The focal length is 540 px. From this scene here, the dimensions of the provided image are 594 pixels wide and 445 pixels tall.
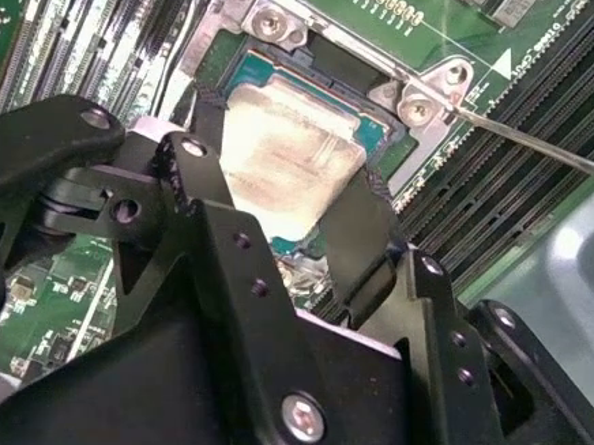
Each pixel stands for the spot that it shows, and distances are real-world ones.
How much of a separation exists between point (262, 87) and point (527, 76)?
7.3cm

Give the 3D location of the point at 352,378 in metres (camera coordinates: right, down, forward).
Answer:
(0.008, 0.023, 0.084)

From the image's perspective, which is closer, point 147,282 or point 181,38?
point 147,282

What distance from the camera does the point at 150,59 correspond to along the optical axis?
138 mm

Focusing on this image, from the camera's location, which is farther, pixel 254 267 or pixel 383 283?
pixel 383 283

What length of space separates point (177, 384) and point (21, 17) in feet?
0.347

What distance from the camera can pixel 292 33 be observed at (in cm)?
13.6

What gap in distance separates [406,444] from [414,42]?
0.101 m

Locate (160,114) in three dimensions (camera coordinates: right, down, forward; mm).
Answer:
(-38, -30, 147)

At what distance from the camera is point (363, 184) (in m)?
0.146

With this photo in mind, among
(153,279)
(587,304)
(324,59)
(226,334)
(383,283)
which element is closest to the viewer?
(226,334)

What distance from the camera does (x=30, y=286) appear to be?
0.186 metres

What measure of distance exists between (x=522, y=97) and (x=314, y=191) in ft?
0.204

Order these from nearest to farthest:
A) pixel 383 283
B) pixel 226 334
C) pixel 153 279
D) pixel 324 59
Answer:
1. pixel 226 334
2. pixel 153 279
3. pixel 383 283
4. pixel 324 59

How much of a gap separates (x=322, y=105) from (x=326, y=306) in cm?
8.0

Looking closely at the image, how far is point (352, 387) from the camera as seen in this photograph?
0.270 ft

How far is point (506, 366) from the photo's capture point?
0.110m

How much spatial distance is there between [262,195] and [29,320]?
0.360 feet

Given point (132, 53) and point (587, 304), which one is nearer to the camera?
point (132, 53)

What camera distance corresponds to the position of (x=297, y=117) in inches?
5.66

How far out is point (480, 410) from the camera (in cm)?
8.5

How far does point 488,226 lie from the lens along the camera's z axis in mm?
178

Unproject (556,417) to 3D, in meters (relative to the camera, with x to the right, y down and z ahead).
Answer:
(0.045, 0.034, 0.101)
